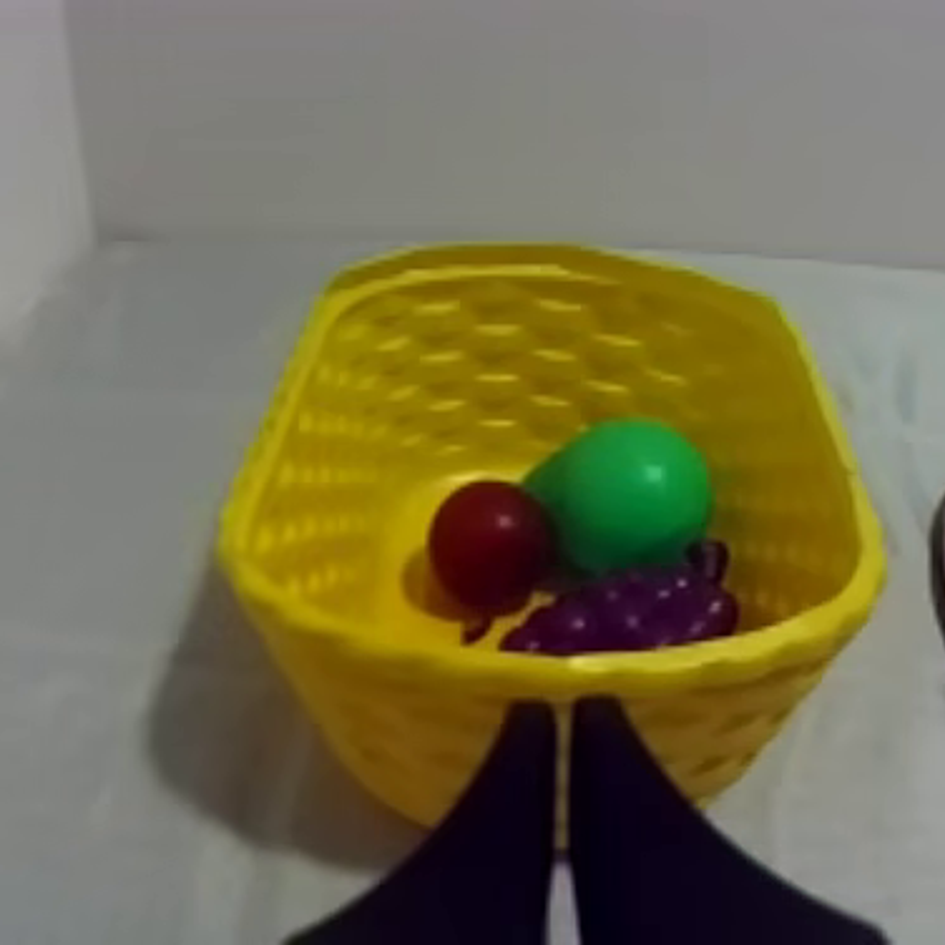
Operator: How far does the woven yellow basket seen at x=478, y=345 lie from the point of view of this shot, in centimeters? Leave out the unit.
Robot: 41.2
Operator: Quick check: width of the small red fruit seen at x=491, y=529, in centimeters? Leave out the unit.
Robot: 4.6
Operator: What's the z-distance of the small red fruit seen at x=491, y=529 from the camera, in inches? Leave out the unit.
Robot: 13.8
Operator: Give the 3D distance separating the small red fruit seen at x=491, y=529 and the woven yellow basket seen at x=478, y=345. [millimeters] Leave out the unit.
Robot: 98
